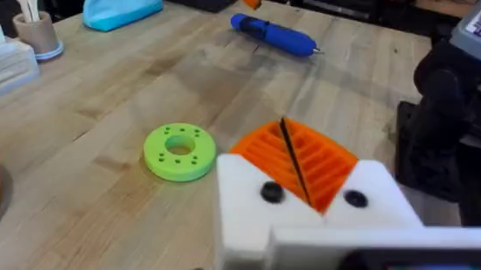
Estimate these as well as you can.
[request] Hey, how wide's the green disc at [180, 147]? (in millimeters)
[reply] 84 millimeters
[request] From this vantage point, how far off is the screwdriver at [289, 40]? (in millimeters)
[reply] Roughly 638 millimeters from the viewpoint.
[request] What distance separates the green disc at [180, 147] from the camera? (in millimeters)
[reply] The depth is 408 millimeters.
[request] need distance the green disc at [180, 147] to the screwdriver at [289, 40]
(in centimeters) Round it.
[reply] About 36 centimeters apart.
